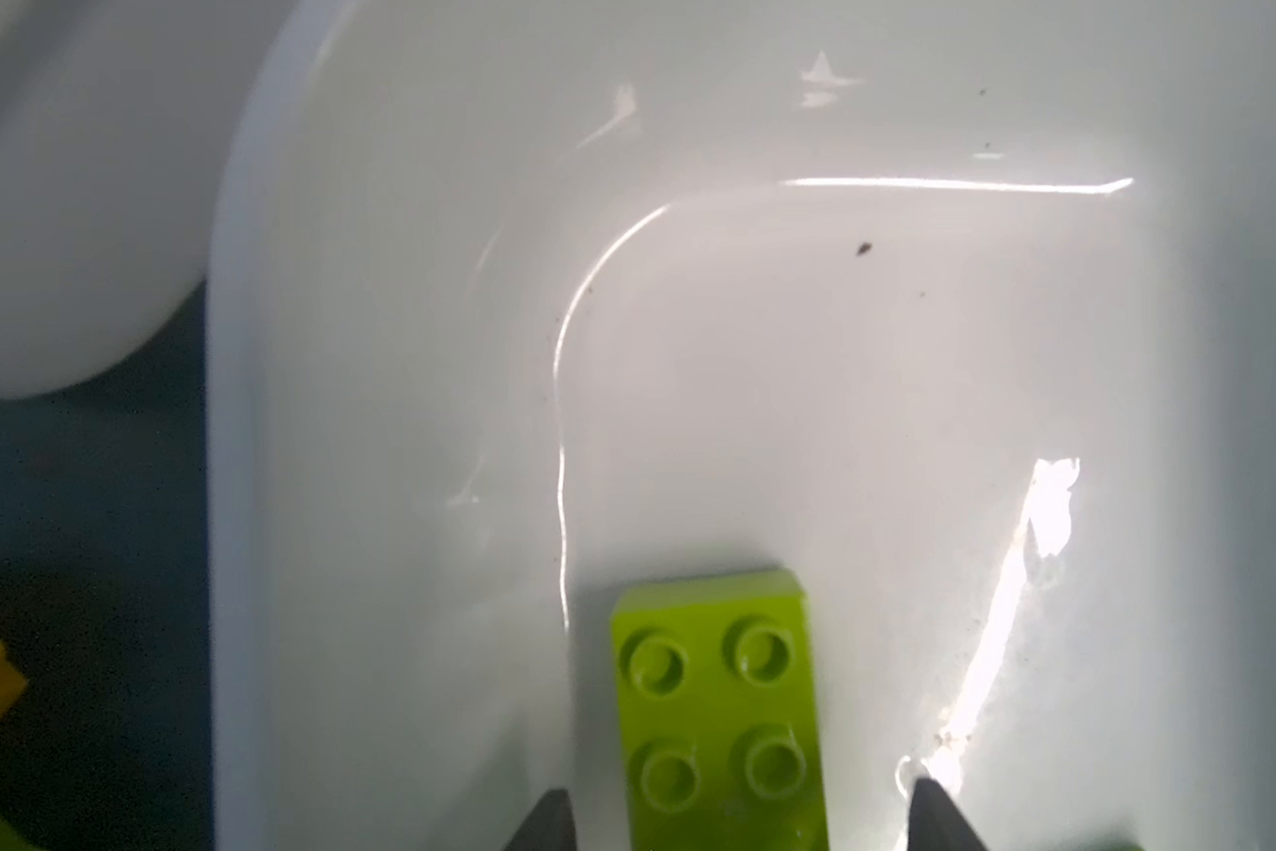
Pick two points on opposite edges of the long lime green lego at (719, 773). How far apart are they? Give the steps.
Real size ≈ 3.1 cm
Opposite edges: (625, 783), (821, 764)
Size in pixels = √((821 − 625)² + (783 − 764)²) = 197 px
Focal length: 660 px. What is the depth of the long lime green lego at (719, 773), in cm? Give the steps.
Distance from the camera = focal length × real size ÷ size in pixels = 660 × 3.1 ÷ 197 = 10.4 cm
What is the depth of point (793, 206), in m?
0.123
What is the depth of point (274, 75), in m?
0.062
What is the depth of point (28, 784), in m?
0.127
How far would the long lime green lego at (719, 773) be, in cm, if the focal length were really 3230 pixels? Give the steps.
Distance from the camera = focal length × real size ÷ size in pixels = 3230 × 3.1 ÷ 197 = 50.8 cm
